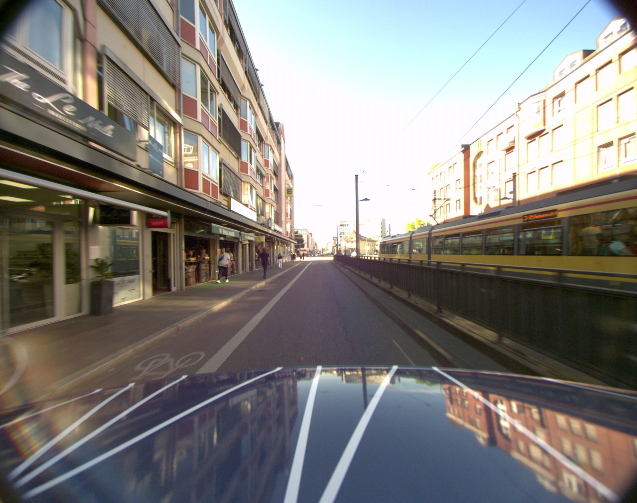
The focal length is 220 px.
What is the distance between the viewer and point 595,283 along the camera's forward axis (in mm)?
6336

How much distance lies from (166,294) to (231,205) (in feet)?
16.0

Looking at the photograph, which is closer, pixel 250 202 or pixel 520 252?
pixel 520 252

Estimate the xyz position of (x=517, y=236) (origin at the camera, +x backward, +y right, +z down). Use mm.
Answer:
(-8929, 7964, -588)

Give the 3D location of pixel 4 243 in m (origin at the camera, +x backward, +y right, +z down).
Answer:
(-6.96, -9.66, -0.24)

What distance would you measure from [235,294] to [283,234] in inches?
800

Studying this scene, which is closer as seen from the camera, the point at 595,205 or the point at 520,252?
the point at 595,205

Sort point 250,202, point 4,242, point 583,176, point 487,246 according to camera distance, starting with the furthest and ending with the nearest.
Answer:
1. point 583,176
2. point 250,202
3. point 487,246
4. point 4,242

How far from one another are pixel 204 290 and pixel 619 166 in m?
29.1

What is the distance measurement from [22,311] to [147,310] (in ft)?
10.2

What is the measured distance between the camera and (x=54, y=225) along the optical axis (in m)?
4.77

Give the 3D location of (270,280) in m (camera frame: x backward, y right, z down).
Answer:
(-13.55, -2.92, 1.73)

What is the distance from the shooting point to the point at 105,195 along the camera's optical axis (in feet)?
17.8

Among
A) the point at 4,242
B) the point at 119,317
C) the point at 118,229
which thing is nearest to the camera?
the point at 118,229

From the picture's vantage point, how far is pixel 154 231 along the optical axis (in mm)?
7041

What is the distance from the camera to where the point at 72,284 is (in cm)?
521

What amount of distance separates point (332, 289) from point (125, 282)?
7.10 metres

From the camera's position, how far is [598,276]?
6232 millimetres

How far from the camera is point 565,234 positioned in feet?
23.5

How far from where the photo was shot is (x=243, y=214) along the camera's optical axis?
12.8 meters

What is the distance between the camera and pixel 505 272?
945 centimetres

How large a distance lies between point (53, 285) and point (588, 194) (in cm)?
1414

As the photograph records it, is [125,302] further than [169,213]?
No
